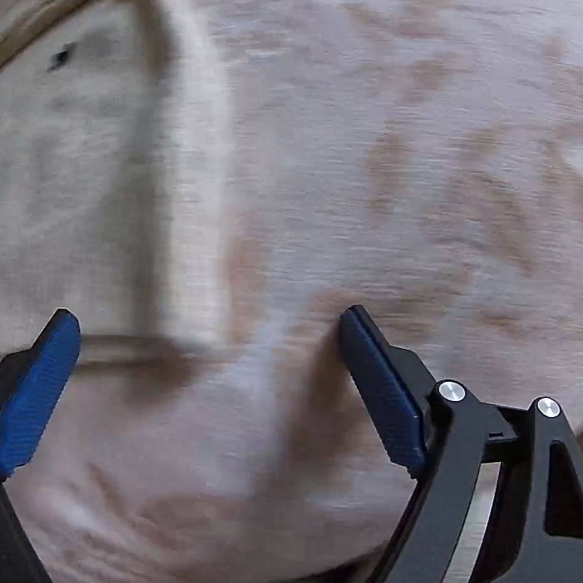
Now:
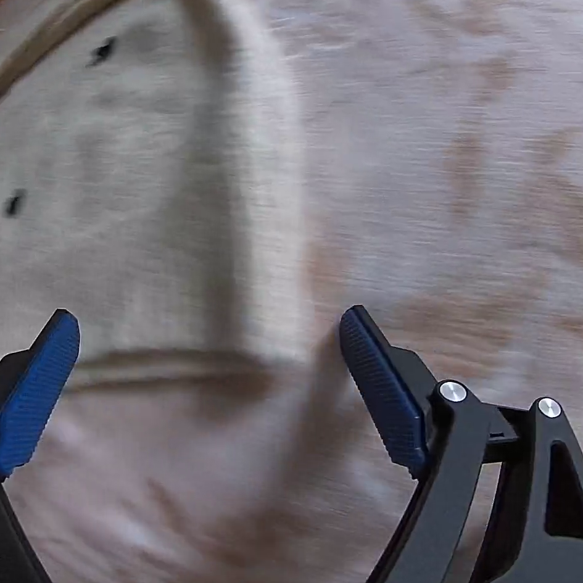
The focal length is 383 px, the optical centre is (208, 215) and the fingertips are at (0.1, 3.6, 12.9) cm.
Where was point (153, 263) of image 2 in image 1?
[91, 256]
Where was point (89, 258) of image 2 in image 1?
[39, 253]
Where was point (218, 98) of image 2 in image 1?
[154, 103]
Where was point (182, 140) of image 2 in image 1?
[123, 142]
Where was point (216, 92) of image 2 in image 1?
[153, 97]
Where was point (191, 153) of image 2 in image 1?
[130, 155]
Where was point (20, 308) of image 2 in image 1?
out of view
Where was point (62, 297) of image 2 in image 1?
[16, 290]
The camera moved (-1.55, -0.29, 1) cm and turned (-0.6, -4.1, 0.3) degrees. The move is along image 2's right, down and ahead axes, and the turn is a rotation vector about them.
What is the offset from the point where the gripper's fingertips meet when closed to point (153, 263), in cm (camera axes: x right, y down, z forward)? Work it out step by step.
Same point in image 1: (91, 256)
Lens distortion: too large to triangulate
Estimated depth ≈ 14.0 cm
Right of the camera = (x - centre x) * depth / focal length = (153 - 208) * 14.0 / 383 = -2.0 cm
Down from the camera = (y - centre y) * depth / focal length = (263 - 215) * 14.0 / 383 = 1.8 cm
From the fingertips = (right, down, depth) - fingertips = (-2.0, 1.8, 14.0) - (0.1, 3.6, 12.9) = (-2.1, -1.8, 1.1) cm
Would the fingertips close on that exact spot? no
